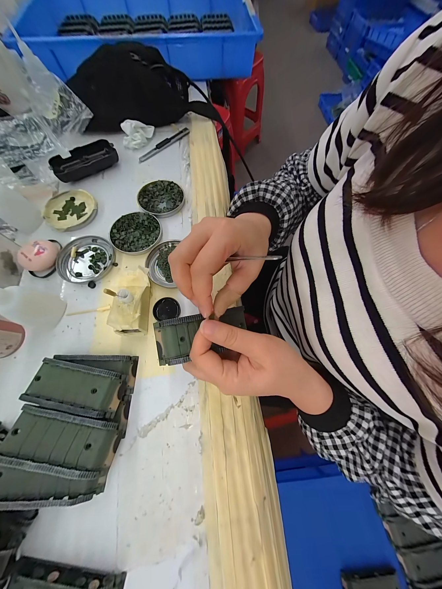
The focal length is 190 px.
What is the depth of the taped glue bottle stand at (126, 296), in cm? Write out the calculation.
Opposite edges: (126, 269), (126, 333)
True size across the view ≈ 8.3 cm
Size in pixels = 333 − 269 = 64 px
Distance from the camera = focal length × true size / size in pixels = 190 × 8.3 / 64 = 24.6 cm
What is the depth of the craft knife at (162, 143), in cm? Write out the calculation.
Opposite edges: (138, 159), (189, 129)
True size across the view ≈ 11.9 cm
Size in pixels = √((189 − 138)² + (159 − 129)²) = 59 px
Distance from the camera = focal length × true size / size in pixels = 190 × 11.9 / 59 = 38.3 cm
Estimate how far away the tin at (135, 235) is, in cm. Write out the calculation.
Opposite edges: (109, 233), (161, 233)
True size across the view ≈ 8.4 cm
Size in pixels = 161 − 109 = 52 px
Distance from the camera = focal length × true size / size in pixels = 190 × 8.4 / 52 = 30.7 cm
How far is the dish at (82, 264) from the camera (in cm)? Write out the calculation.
Opposite edges: (56, 261), (115, 261)
True size across the view ≈ 8.9 cm
Size in pixels = 115 − 56 = 59 px
Distance from the camera = focal length × true size / size in pixels = 190 × 8.9 / 59 = 28.7 cm
